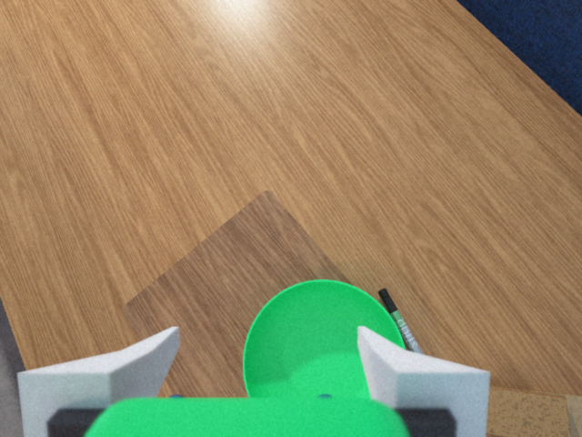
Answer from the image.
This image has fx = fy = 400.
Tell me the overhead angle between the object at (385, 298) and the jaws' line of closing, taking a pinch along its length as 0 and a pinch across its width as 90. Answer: 64 degrees
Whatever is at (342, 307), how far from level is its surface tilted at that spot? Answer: 33 degrees
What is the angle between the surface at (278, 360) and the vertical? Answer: 63 degrees
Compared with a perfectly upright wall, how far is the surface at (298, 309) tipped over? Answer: 56 degrees
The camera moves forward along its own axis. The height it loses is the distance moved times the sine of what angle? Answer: 71 degrees
